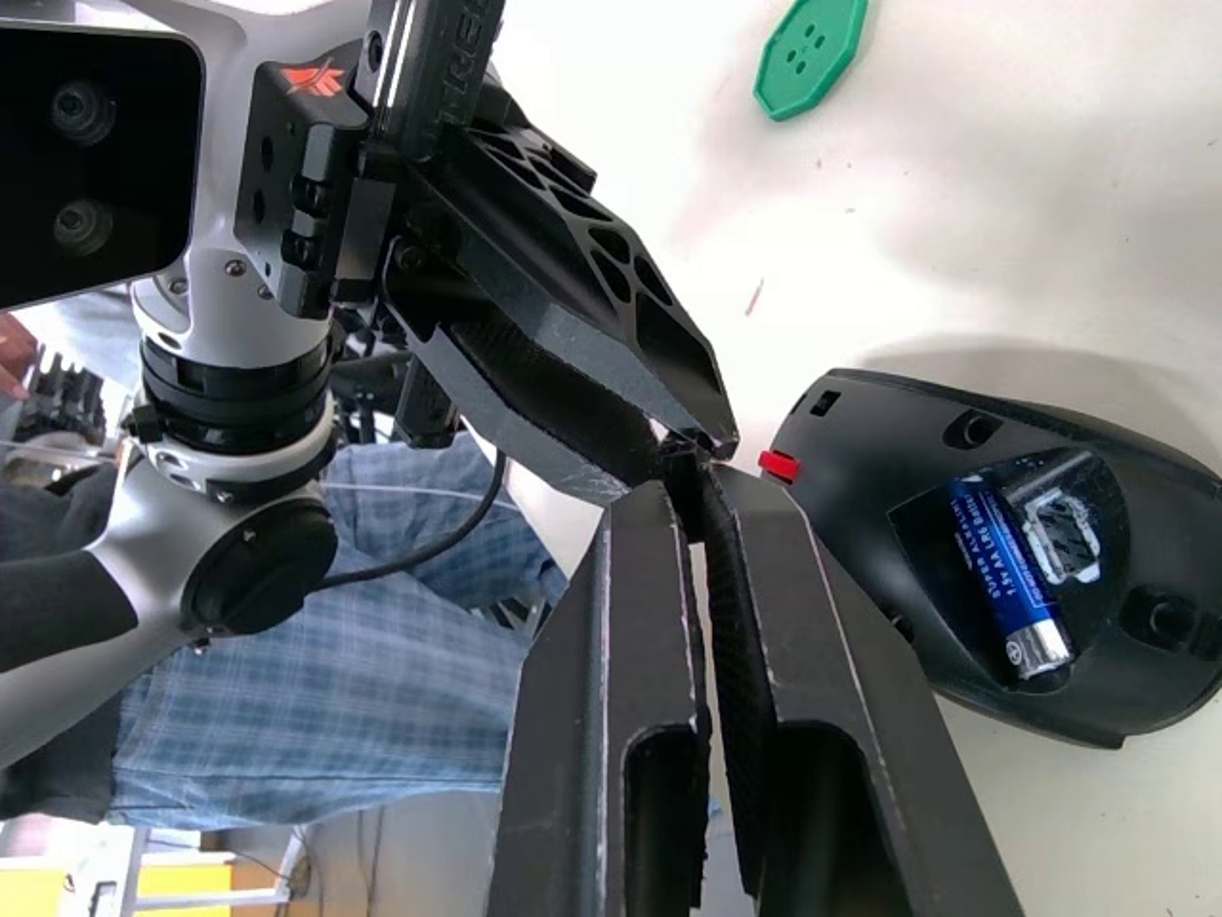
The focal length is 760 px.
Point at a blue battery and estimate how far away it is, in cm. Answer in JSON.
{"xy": [1007, 583], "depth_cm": 14.1}
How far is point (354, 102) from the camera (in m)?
0.121
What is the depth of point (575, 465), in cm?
11.2
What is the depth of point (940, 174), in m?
0.200
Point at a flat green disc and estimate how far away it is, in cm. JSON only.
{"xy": [810, 52], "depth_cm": 25.5}
